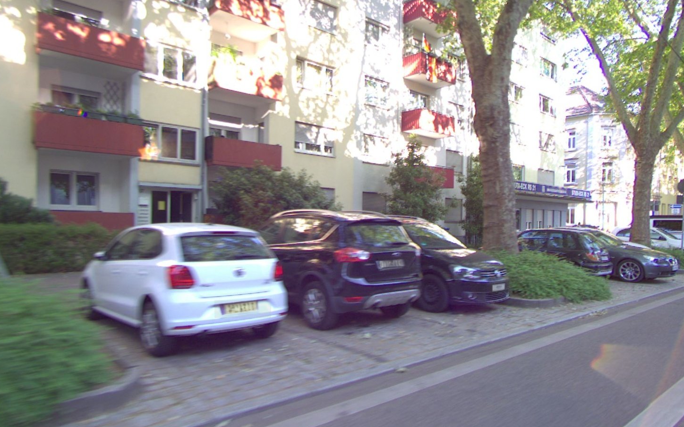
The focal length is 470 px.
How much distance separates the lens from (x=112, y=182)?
53.8 ft

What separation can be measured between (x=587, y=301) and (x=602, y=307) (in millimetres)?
342

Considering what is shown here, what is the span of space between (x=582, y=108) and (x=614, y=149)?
5.16 meters

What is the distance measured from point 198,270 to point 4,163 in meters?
11.7

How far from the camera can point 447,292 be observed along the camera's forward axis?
8.03 meters

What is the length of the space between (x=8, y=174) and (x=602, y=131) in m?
51.3

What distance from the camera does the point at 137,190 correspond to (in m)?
16.0

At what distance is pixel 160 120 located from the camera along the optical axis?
16472mm

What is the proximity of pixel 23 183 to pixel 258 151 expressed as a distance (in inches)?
310

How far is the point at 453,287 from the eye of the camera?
7.98 metres

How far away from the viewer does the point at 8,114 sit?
13.3m

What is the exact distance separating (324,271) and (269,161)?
498 inches

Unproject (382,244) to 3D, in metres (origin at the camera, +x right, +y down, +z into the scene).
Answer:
(0.57, 0.42, 6.63)

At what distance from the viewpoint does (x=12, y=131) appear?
13352 mm

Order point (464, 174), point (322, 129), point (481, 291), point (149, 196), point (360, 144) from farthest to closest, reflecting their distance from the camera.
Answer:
point (464, 174)
point (360, 144)
point (322, 129)
point (149, 196)
point (481, 291)

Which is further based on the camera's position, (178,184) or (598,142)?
(598,142)

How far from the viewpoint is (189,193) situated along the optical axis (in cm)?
1800

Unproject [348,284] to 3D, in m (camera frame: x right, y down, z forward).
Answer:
(0.08, 0.93, 6.35)

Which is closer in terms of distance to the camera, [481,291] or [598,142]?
[481,291]

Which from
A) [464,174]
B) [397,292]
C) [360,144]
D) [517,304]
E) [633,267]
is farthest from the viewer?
[464,174]

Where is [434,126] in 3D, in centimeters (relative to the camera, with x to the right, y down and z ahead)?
(485, -442, 2510)

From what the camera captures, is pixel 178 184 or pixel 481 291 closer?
pixel 481 291

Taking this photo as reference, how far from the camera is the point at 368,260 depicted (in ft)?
21.2
